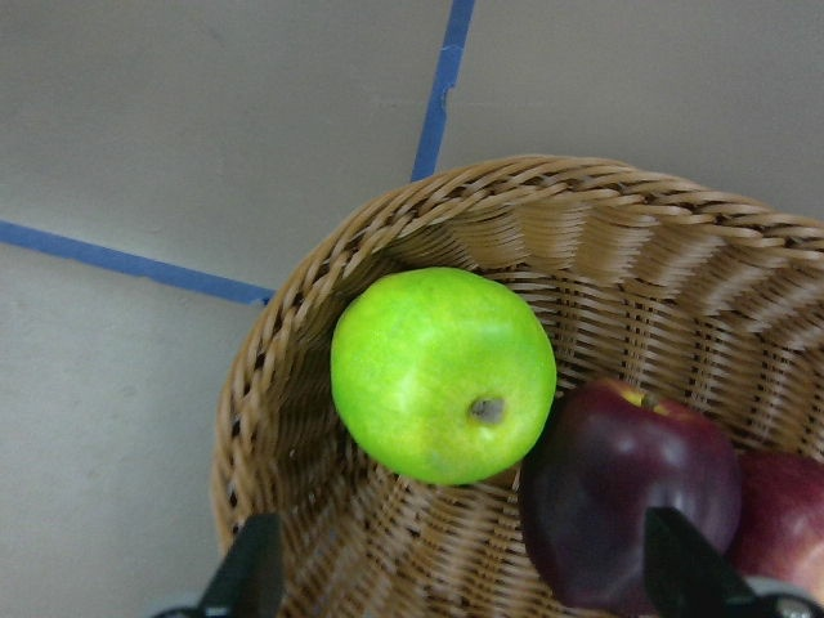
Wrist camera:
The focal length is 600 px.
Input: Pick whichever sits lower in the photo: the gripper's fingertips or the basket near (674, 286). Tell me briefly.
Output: In the photo, the gripper's fingertips appear lower than the basket near (674, 286).
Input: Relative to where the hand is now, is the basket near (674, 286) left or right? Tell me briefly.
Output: Hmm, right.
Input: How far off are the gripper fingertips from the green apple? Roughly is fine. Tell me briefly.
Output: Around 6 centimetres to the green apple.
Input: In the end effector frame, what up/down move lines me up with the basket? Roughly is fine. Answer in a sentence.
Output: Jog 6 centimetres up.
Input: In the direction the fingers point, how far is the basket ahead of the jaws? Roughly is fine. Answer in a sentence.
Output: The basket is 10 centimetres ahead.
